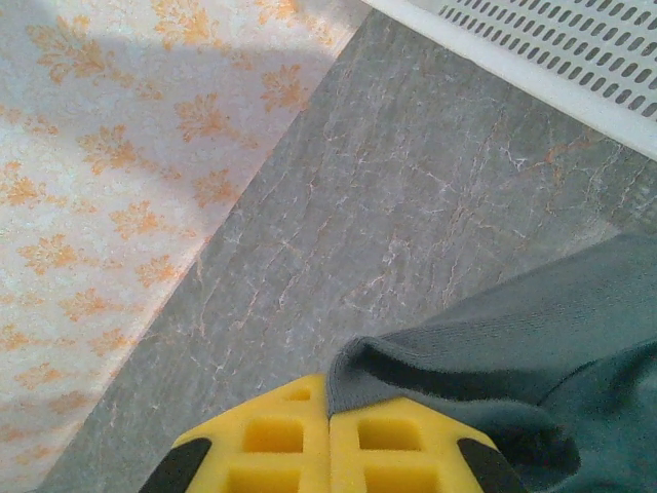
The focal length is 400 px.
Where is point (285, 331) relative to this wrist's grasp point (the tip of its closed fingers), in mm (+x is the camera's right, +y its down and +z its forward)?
(-49, 57, 325)

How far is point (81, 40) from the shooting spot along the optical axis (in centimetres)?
32.0

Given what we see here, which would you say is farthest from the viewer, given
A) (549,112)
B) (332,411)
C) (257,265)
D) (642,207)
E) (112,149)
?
(257,265)

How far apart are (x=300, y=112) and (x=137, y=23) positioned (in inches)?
7.42

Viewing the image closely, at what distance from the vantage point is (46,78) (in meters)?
0.325

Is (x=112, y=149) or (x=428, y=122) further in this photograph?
(x=112, y=149)

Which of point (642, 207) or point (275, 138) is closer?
point (642, 207)

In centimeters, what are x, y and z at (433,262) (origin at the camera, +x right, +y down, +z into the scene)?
(8.4, 1.6, 33.4)

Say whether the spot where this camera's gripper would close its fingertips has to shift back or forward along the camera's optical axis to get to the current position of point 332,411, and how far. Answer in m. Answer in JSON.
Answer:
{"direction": "back", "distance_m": 0.021}

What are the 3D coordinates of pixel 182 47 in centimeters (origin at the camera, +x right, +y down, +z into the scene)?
(-13.7, -17.8, 36.2)

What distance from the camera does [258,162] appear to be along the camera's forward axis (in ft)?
1.611

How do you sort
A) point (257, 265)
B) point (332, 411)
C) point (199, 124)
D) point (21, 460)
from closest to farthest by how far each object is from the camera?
1. point (332, 411)
2. point (199, 124)
3. point (257, 265)
4. point (21, 460)

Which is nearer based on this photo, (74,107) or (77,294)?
(74,107)

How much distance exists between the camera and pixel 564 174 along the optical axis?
0.939ft

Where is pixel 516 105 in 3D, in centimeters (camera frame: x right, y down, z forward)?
(14.6, -10.9, 31.6)

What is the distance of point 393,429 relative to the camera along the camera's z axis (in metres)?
0.072

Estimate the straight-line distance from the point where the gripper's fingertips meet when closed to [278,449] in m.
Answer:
0.023

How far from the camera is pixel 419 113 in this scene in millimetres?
369

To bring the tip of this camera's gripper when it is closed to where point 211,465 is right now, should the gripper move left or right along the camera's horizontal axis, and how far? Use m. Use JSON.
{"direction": "left", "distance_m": 0.018}

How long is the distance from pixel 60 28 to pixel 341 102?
0.253 meters

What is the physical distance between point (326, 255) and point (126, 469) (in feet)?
1.410

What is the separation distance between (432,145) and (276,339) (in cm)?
24.9

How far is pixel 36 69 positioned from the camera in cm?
31.7

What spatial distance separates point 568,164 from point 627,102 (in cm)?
5.1

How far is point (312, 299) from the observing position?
1.326ft

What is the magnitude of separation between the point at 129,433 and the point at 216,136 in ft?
1.411

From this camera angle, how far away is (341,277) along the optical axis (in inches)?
15.27
